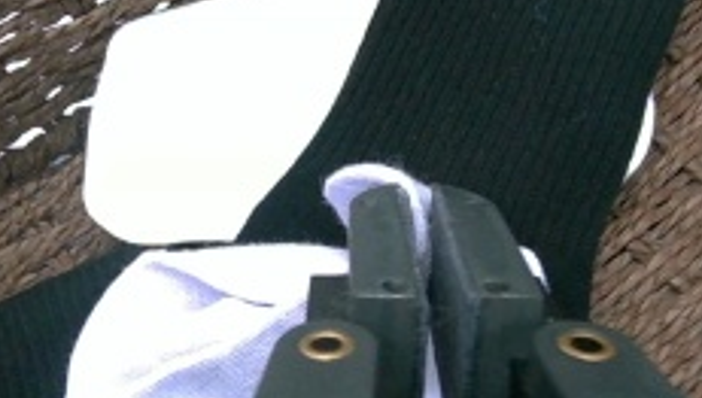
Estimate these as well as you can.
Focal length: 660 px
How far off is the black sock seen at (524, 37) from whoever took this picture (centimeters)?
Answer:
15.9 centimeters
What's the distance between the lavender sock seen at (174, 341) and the black sock seen at (524, 37) (centimeters)?
Answer:
10.6 centimeters
Find the depth of the spot at pixel (10, 171). I need it in centimeters.
Answer:
19.3 centimeters
Relative to the camera, is the spot at pixel (493, 332) nearer than the lavender sock seen at (174, 341)?
Answer:
Yes
Next: depth of the spot at pixel (41, 147) minus depth of the spot at pixel (192, 335). I need it in centimeters.
Answer:
7.7 centimeters
